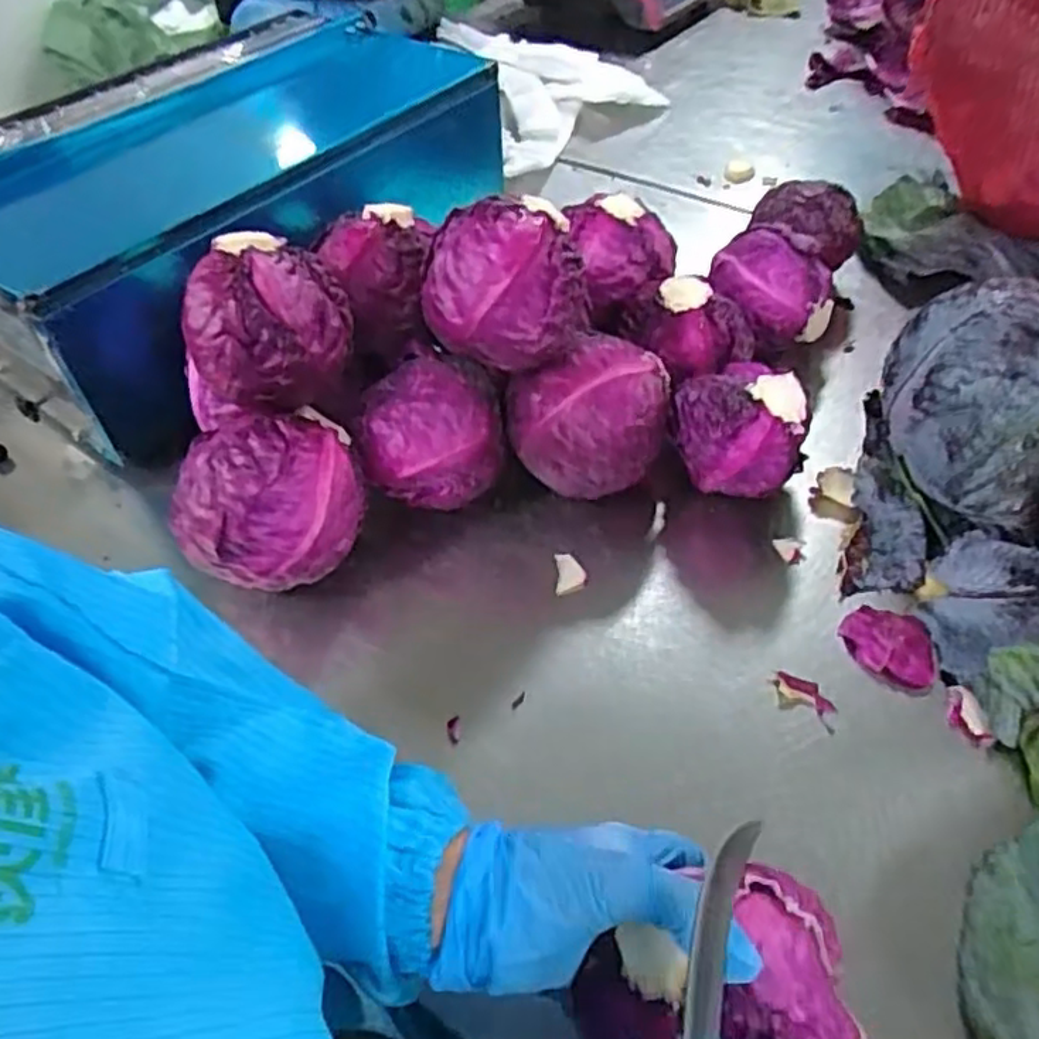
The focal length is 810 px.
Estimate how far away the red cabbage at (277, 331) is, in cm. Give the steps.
Endpoints: (263, 232), (263, 407)
Actual size ≈ 10.9 cm
Apparent size = 407 - 232 = 175 px
Depth = focal length × actual size / apparent size = 810 × 10.9 / 175 = 50.5 cm
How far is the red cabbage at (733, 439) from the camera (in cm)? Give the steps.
Endpoints: (672, 432), (808, 432)
Actual size ≈ 9.7 cm
Apparent size = 808 - 672 = 136 px
Depth = focal length × actual size / apparent size = 810 × 9.7 / 136 = 57.8 cm
